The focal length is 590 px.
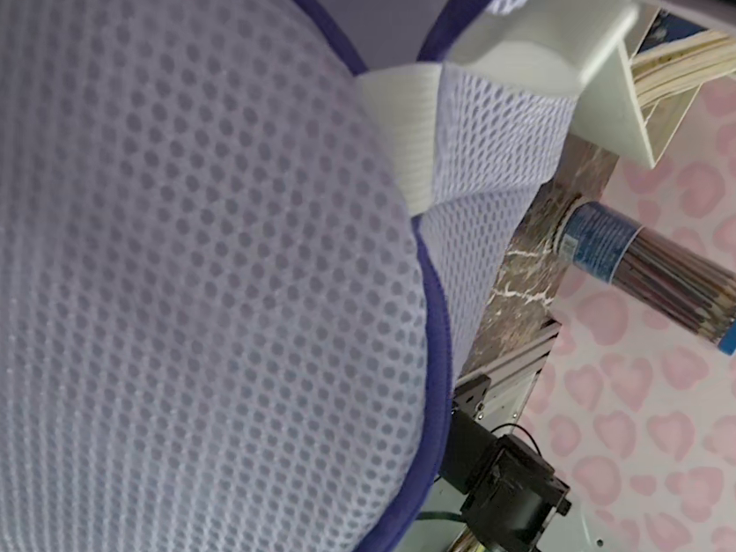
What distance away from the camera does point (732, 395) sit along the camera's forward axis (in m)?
0.699

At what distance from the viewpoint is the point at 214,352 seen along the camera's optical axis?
0.359 ft

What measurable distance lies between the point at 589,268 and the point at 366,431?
0.549 meters

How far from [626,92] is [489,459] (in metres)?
0.331

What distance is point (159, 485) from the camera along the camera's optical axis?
12.2 centimetres

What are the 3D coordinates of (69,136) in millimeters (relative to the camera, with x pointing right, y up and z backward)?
(-45, 19, -100)

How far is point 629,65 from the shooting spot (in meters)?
0.299

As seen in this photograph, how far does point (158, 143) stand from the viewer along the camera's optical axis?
98 millimetres

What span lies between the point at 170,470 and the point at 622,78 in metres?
0.290

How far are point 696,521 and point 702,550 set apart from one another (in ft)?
0.128

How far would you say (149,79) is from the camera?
96mm

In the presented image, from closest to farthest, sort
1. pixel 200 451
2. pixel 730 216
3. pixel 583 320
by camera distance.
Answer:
pixel 200 451 < pixel 730 216 < pixel 583 320

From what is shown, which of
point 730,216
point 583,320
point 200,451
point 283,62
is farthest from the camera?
point 583,320

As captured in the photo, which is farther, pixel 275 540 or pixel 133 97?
pixel 275 540

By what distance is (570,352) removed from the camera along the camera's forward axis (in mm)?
832

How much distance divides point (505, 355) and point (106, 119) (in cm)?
63.3

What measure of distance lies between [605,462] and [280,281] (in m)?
0.834

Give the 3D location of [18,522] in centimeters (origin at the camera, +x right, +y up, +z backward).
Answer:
(-7.6, -5.2, -13.5)

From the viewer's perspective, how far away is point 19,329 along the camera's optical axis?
114 mm

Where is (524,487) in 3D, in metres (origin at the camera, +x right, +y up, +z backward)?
(0.137, -0.173, -0.488)

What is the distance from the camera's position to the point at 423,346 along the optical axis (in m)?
0.106

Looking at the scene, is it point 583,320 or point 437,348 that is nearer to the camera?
point 437,348

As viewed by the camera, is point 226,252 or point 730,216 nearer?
point 226,252
